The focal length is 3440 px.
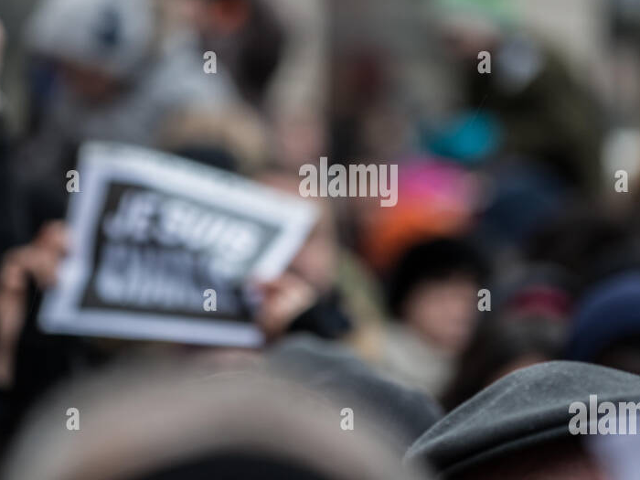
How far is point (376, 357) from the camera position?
887 centimetres

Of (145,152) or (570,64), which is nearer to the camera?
(145,152)

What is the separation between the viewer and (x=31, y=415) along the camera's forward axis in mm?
7883

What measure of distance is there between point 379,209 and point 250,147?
14.6 ft

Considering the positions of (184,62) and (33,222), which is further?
(184,62)

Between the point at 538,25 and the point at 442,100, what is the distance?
1.28m

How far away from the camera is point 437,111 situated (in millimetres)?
28676

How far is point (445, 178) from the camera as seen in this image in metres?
14.9

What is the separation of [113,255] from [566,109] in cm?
767

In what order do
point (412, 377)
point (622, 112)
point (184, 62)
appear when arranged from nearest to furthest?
point (412, 377), point (184, 62), point (622, 112)

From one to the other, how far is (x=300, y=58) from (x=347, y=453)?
24352 millimetres

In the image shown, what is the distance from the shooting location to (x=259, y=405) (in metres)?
2.52

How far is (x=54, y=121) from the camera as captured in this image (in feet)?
35.3

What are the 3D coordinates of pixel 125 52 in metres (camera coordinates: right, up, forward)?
(-0.61, 0.59, 10.82)

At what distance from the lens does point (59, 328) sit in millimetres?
8139

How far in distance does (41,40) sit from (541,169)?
5.05 metres

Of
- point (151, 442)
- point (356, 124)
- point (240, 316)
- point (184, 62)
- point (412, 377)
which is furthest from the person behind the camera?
point (356, 124)

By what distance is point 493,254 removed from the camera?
13.4 metres

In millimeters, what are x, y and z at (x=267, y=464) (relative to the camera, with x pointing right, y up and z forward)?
(-38, -163, 2499)

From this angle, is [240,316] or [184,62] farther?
[184,62]

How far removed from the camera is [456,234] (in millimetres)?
12699

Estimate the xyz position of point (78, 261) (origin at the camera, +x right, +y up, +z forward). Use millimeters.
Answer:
(-571, -52, 8138)

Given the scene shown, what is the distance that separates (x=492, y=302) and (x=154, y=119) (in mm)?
1372
